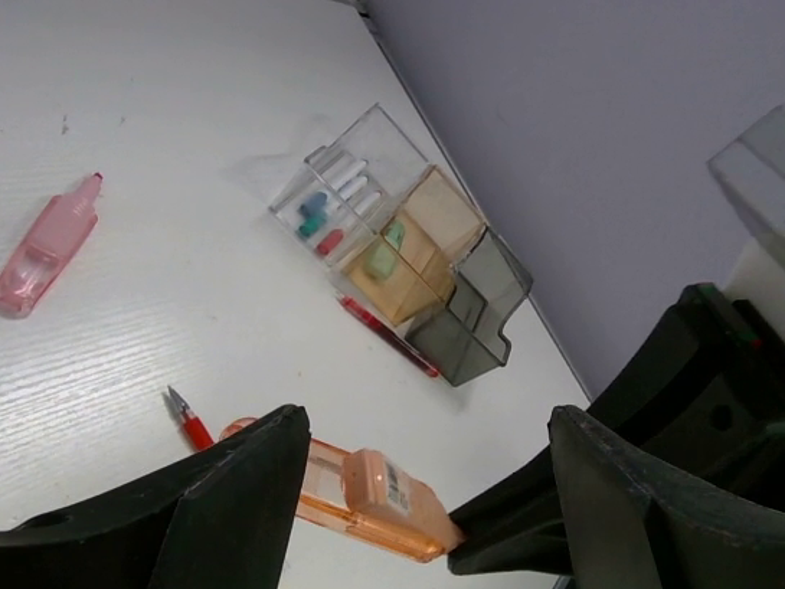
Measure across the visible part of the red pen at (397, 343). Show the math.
Actual span ≈ 11.8 cm
Opposite edges: (339, 295), (437, 375)
Apparent span = sqrt((437 - 339)^2 + (375 - 295)^2) = 127 px
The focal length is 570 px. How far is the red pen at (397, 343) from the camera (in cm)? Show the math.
Depth = focal length * actual span / apparent span = 570 * 11.8 / 127 = 53.0 cm
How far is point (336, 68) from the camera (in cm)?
64.3
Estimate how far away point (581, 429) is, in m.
0.118
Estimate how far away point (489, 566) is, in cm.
21.1
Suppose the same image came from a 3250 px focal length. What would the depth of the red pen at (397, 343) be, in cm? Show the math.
Depth = focal length * actual span / apparent span = 3250 * 11.8 / 127 = 302.0 cm
